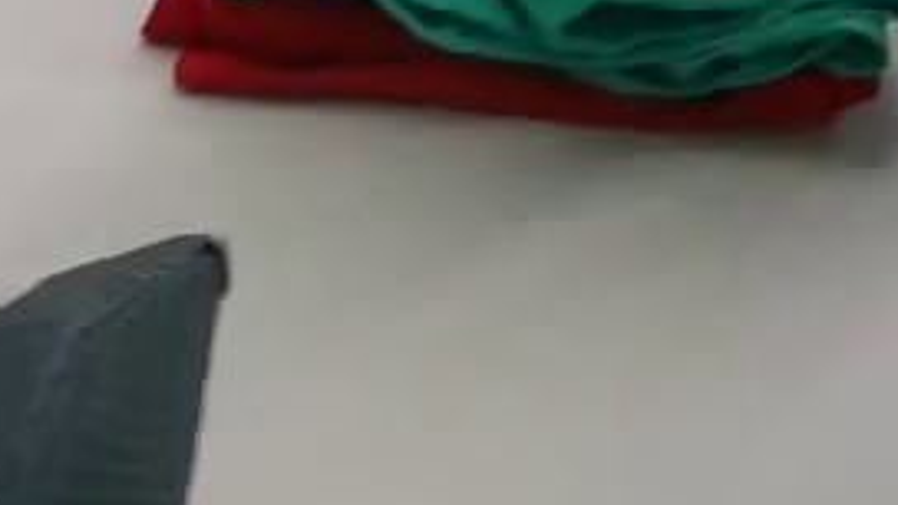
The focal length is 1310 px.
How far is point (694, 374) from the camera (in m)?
0.299
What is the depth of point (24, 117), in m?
0.365
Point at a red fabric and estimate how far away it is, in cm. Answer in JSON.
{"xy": [275, 44], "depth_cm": 39.3}
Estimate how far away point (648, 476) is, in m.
0.267
